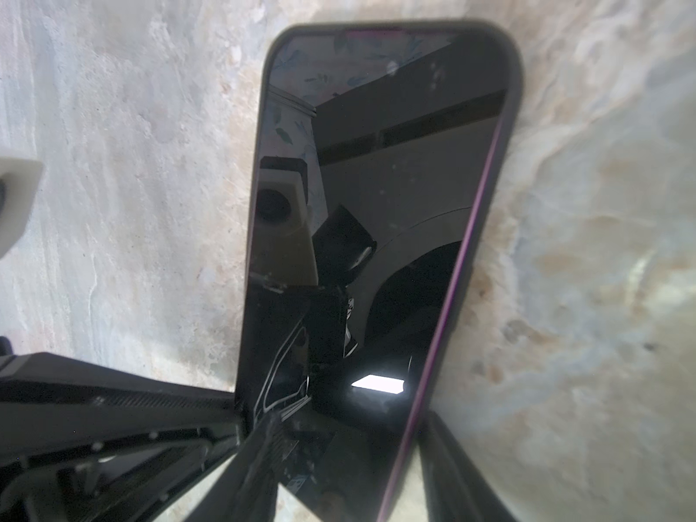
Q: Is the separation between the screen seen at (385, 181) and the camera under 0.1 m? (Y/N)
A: Y
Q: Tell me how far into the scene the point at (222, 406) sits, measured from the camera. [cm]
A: 12 cm
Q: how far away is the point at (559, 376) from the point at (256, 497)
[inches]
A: 3 in
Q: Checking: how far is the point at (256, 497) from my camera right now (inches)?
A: 3 in
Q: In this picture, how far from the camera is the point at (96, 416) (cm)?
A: 10 cm
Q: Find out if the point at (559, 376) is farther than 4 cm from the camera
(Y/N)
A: Y
